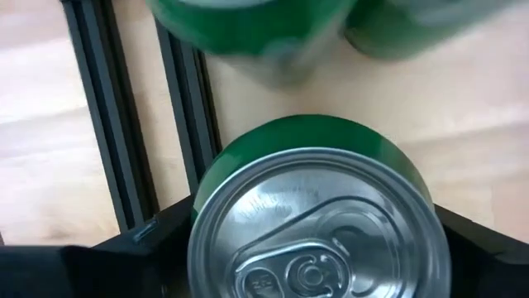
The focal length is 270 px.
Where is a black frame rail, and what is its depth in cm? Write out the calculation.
Location: (91, 17)
Opposite edges: (91, 116), (134, 105)
Size in the image = sqrt((134 - 91)^2 + (116 - 105)^2) = 44 px
Physical size ≈ 3.0 cm
Depth = focal length * physical size / size in the image = 270 * 3.0 / 44 = 18.4 cm
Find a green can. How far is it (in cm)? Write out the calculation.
Location: (316, 227)
Opposite edges: (193, 207), (432, 205)
Size in the image = sqrt((432 - 193)^2 + (207 - 205)^2) = 239 px
Physical size ≈ 6.1 cm
Depth = focal length * physical size / size in the image = 270 * 6.1 / 239 = 6.9 cm
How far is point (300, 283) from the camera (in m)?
0.069
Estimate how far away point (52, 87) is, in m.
0.195
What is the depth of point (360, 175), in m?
0.065
